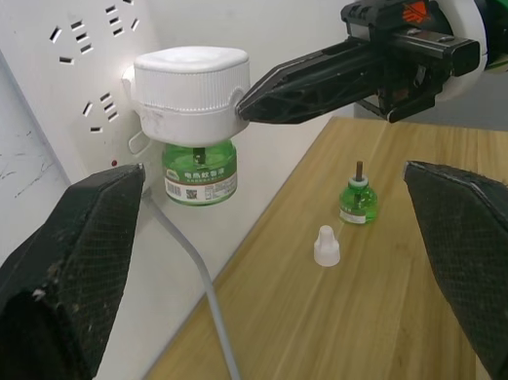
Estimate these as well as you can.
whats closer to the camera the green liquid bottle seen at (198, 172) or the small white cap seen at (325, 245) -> The green liquid bottle
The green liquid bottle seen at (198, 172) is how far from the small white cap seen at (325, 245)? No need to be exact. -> Roughly 9 inches
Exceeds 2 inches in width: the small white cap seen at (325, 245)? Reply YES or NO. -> NO
